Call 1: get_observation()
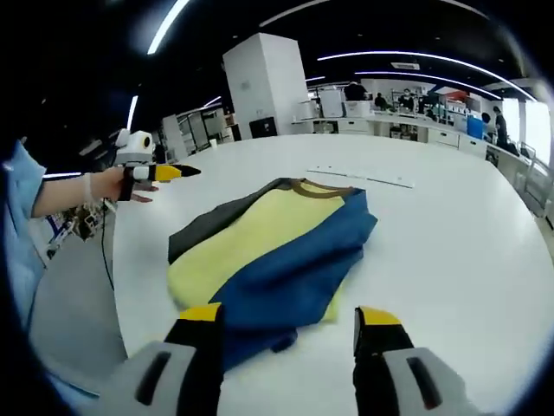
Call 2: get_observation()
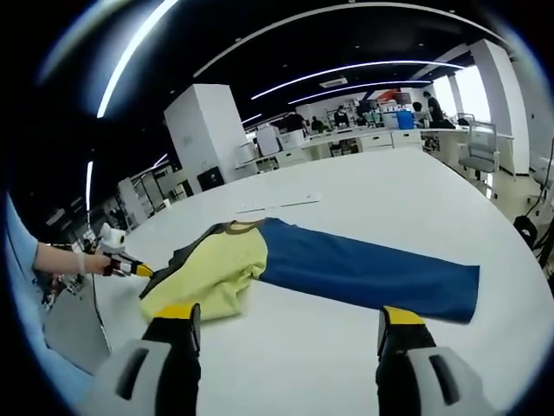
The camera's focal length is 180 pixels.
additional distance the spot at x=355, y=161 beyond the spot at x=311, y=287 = 0.55 metres
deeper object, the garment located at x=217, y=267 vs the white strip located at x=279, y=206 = The white strip
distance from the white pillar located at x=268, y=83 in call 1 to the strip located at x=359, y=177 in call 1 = 2.64 metres
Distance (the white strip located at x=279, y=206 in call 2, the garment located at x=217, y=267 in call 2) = 0.27 metres
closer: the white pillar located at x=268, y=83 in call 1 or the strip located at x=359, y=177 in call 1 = The strip
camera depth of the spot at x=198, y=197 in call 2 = 1.29 metres
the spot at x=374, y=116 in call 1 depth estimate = 2.11 metres
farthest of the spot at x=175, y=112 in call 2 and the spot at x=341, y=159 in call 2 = The spot at x=175, y=112 in call 2
